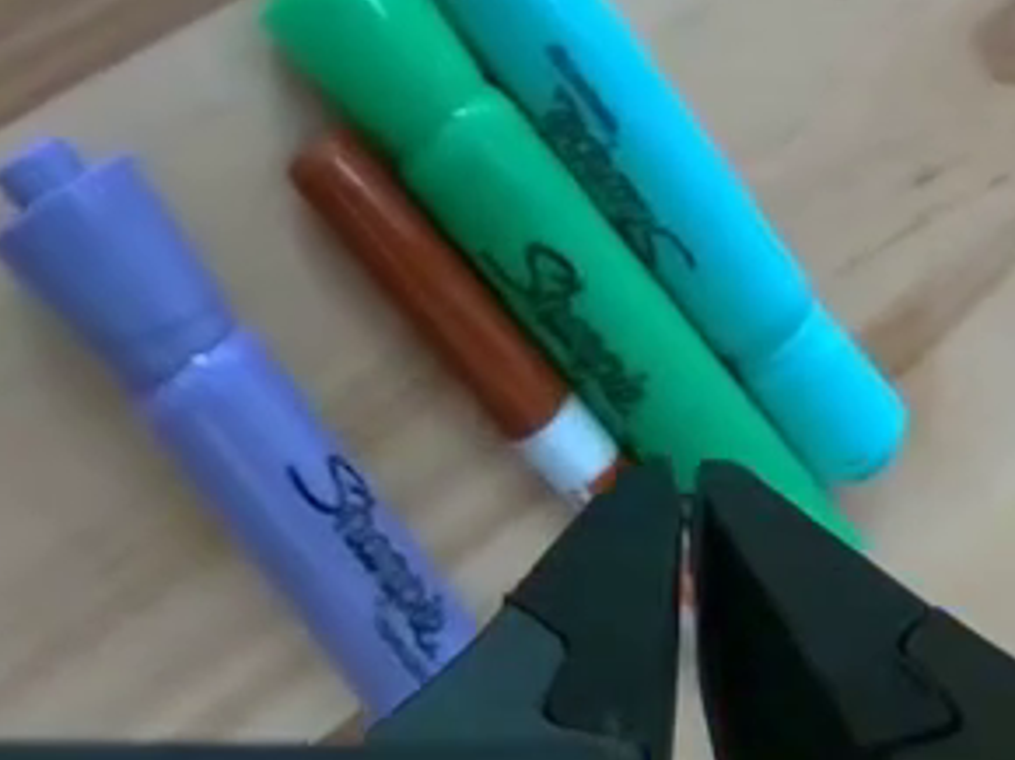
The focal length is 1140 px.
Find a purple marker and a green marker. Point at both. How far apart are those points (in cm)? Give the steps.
Purple marker: pixel (92, 246), depth ≈ 12.3 cm
Green marker: pixel (351, 15), depth ≈ 13.1 cm
Gap across the image ≈ 3.8 cm
Depth gap = 13.1 - 12.3 = 0.8 cm
Total distance = sqrt(gap across the image^2 + depth gap^2) = sqrt(3.8^2 + 0.8^2) = 3.9 cm
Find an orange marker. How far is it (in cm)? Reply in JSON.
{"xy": [344, 176], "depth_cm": 13.9}
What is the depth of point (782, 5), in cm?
17.1
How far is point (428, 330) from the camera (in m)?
0.147
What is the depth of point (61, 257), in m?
0.122
